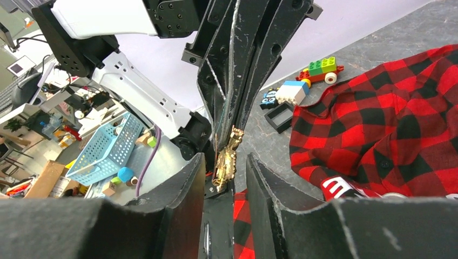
Question: Identify whether the garment at (374, 141) is left or right of the gripper in the image.
Answer: right

Question: Tell me how much farther the gripper must advance to line up with the garment at (374, 141). Measure in mm. Roughly is fine. Don't use digits.
Answer: one hundred fifty-one millimetres

